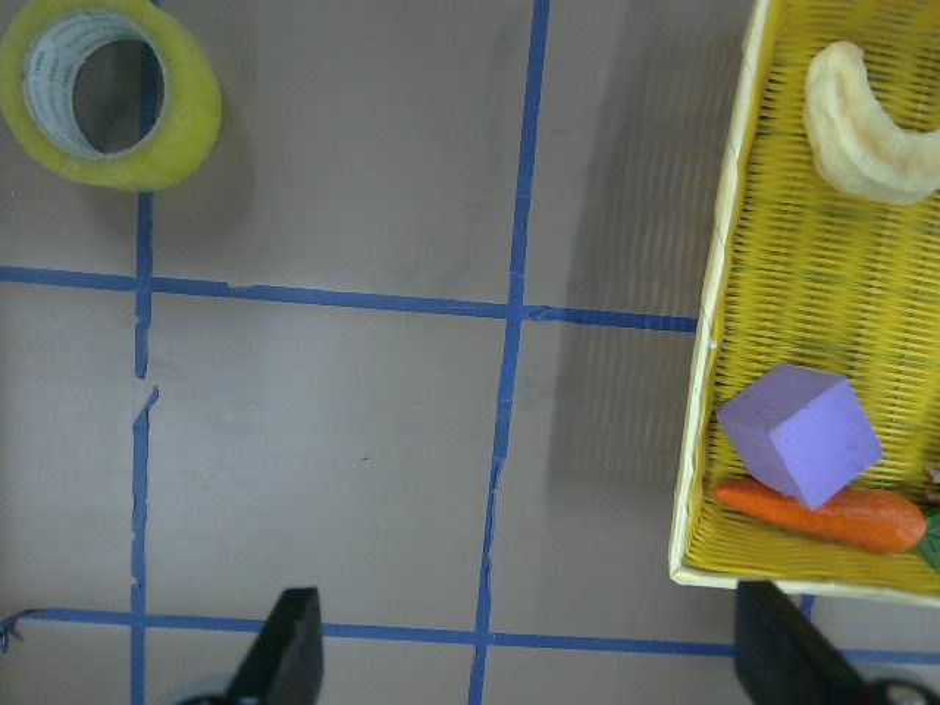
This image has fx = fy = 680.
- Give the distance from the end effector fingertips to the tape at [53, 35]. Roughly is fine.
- ~0.41 m.
